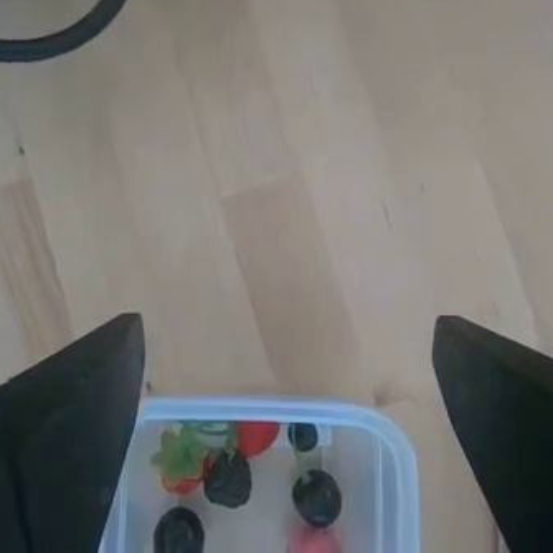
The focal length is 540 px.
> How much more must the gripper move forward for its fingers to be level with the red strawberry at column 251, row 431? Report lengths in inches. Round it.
5 in
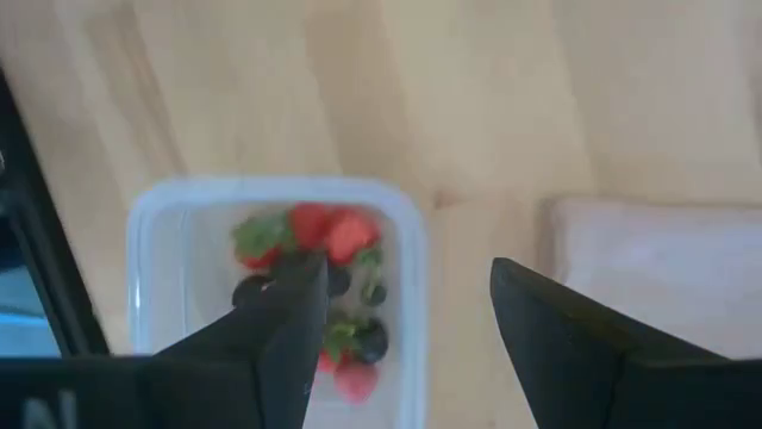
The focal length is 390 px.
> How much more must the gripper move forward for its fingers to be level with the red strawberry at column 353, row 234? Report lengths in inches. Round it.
4 in
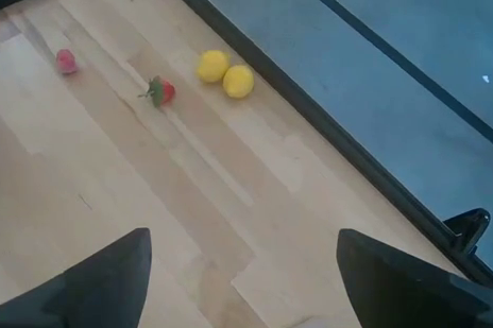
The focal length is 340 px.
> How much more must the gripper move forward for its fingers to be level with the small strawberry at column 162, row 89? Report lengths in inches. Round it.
16 in
